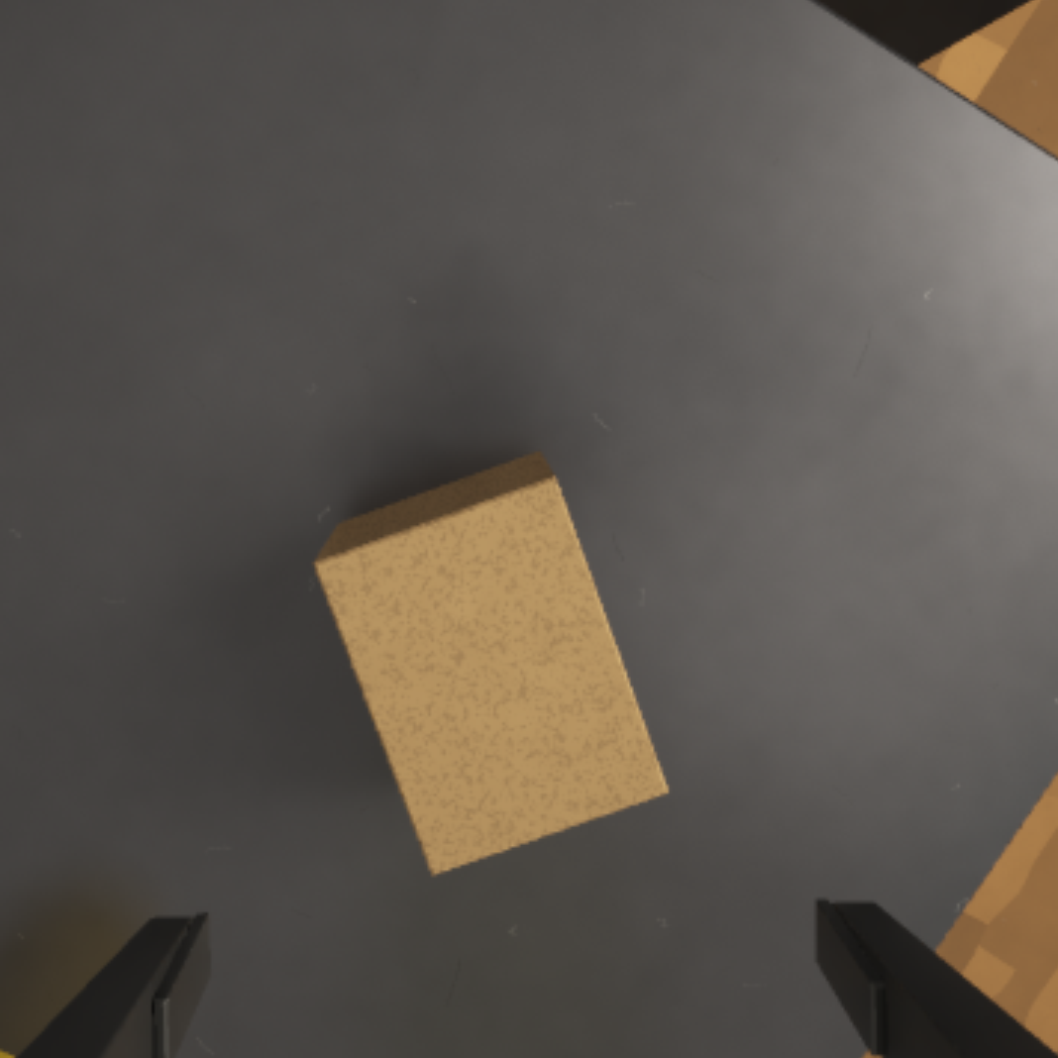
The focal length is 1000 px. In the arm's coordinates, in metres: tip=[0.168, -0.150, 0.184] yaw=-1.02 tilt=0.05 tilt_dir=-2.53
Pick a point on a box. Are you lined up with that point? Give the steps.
Box: pixel (488, 664)
Spot straight below the gripper: (491, 663)
Error right in the picture ≈ 0.000 m
Error up in the picture ≈ 0.000 m
Picture right, in the arm's axes = (cos(yaw), sin(yaw)) = (cos(-1.02), sin(-1.02)) = (0.523, -0.852)
Picture up, in the arm's axes = (-sin(yaw), cos(yaw)) = (0.852, 0.523)
Move = error right × picture right + error up × picture up = 0.000 × (0.523, -0.852) + 0.000 × (0.852, 0.523) = (0.000, 0.000) m
New position = tip + move = (0.168, -0.150) + (0.000, 0.000) = (0.168, -0.150) m
Distance to move = √(0.000² + 0.000²) = 0.000 m
Lined up (within 0.02 m)? 0.000 < 0.02, so yes
